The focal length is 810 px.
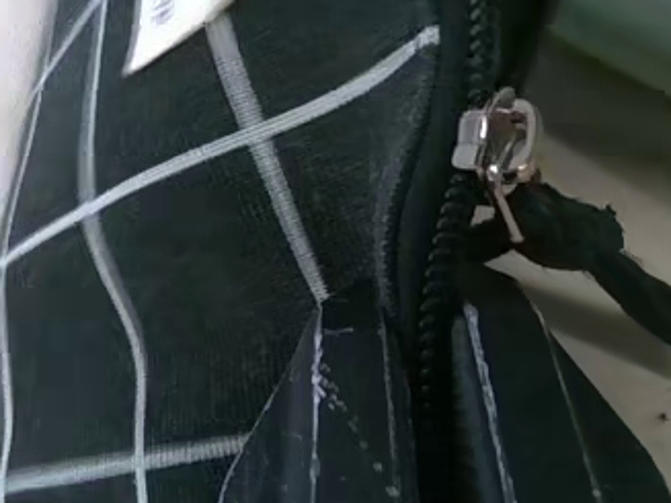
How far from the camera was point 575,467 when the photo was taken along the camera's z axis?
63 mm

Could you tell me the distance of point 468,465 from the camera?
6.8 centimetres

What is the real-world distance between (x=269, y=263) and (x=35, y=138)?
0.083 metres

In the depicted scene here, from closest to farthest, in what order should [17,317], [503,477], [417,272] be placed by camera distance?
[503,477]
[417,272]
[17,317]

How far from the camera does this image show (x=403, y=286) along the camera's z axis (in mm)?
82

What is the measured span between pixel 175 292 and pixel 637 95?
3.60 inches

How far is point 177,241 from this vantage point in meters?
0.117

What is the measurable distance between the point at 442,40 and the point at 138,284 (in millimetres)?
60

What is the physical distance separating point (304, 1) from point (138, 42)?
40 mm

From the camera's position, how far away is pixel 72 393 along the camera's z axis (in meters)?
0.130

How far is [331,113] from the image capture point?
0.332 ft

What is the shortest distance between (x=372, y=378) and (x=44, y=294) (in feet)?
0.302

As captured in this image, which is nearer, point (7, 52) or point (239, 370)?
point (239, 370)

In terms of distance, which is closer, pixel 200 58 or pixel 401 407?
pixel 401 407

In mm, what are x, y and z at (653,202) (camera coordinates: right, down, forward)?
(54, -8, 137)

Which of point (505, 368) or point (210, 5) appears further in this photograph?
point (210, 5)

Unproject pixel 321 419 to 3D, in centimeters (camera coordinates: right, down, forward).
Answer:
(-0.1, 1.4, 6.6)

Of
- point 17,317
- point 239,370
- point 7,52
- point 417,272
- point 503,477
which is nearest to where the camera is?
point 503,477

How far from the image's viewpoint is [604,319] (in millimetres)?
127

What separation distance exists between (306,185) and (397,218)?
21mm

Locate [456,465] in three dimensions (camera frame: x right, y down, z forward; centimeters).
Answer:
(1.1, 1.9, 7.1)

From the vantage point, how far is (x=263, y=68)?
0.111 m

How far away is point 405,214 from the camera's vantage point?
3.30 inches
